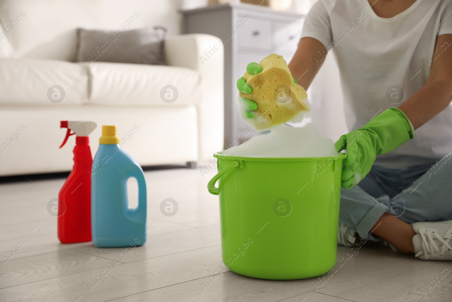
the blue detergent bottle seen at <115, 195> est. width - 13.3 centimetres
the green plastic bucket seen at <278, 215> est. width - 32.9 centimetres
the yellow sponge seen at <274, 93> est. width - 14.2 centimetres
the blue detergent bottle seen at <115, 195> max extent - 29.5 centimetres
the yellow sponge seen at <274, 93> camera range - 155.9 centimetres
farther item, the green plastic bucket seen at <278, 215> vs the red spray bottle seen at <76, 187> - the red spray bottle
